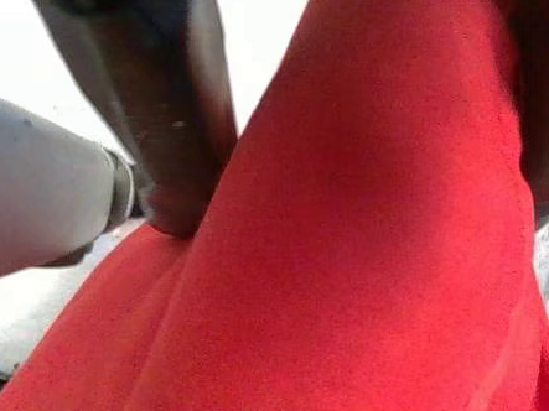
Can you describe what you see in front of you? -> Red fabric fills most of my view, rising in a big smooth bulge with a fold toward the left. A dark, rounded part presses down near the fold, another dark shape is at the right edge, and a pale rounded object comes in from the left. The background is very bright and washed out.
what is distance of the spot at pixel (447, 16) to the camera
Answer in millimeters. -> Looking through the camera, the spot at pixel (447, 16) is about 67 millimeters away.
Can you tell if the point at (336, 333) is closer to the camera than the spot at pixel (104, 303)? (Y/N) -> Y
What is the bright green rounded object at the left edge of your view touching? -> The rounded object at the left edge is pale grey, not bright green, and it seems to meet a dark part.
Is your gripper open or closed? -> It looks open, with fabric between its dark fingers.
